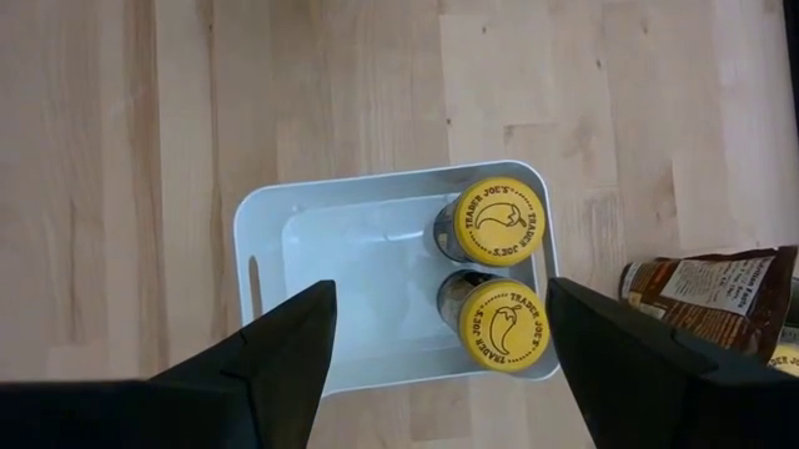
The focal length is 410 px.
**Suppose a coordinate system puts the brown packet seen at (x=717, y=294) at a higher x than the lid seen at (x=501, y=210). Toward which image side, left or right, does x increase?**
Right

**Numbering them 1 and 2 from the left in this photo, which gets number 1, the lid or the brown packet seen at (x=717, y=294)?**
The lid

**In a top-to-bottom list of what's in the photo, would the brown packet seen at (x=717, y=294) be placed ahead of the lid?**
No

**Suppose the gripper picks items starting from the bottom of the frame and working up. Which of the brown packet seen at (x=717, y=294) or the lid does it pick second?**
The lid

